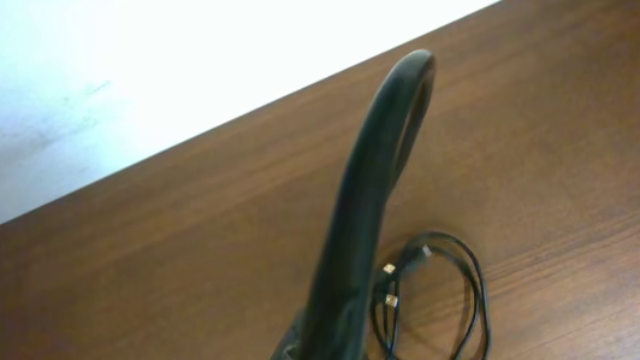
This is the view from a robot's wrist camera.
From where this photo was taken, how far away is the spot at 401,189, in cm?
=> That's 56.6 centimetres.
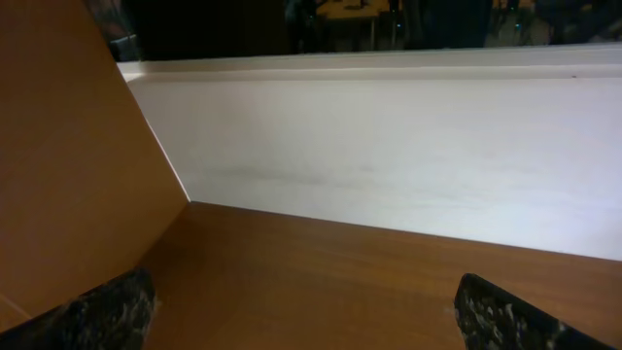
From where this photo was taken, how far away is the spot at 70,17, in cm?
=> That's 59.0 centimetres.
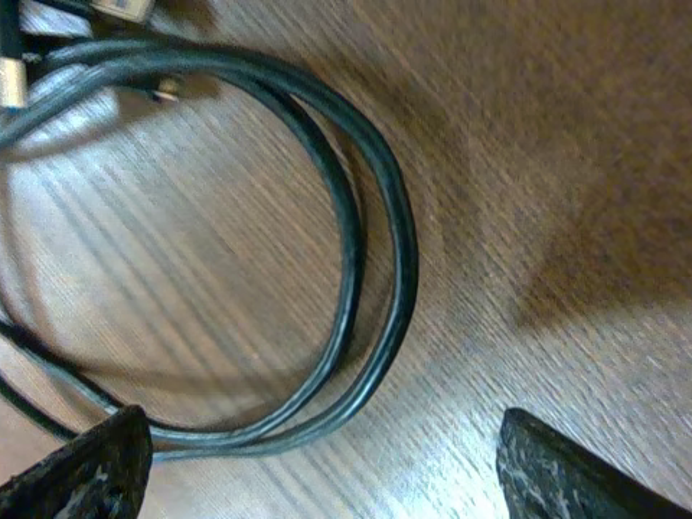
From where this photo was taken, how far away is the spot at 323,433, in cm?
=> That's 14.0 centimetres.
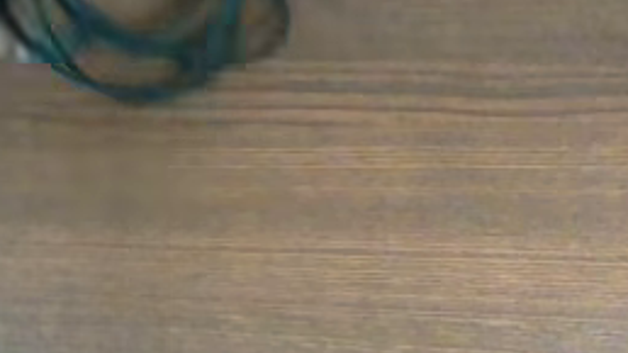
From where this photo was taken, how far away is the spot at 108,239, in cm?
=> That's 43.6 centimetres.
